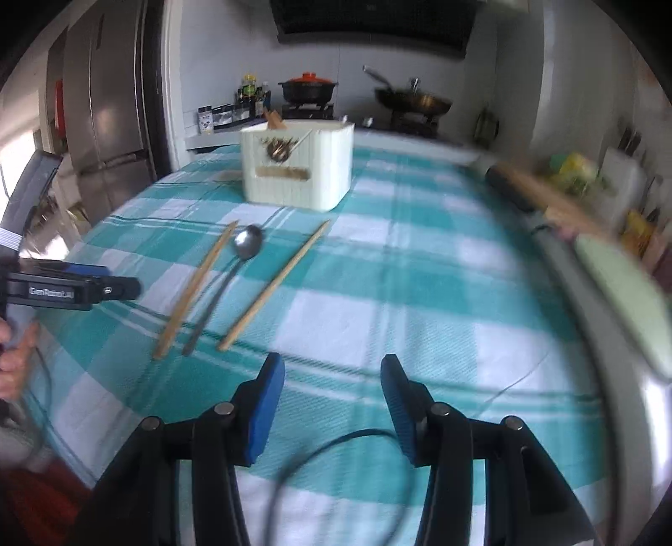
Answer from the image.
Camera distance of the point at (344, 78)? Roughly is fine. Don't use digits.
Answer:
Ninety-six centimetres
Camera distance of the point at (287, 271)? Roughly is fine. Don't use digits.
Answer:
Twenty-seven centimetres
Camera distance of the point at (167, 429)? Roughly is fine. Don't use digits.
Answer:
Seven centimetres
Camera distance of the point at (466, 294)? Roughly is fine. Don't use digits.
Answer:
Twenty-six centimetres
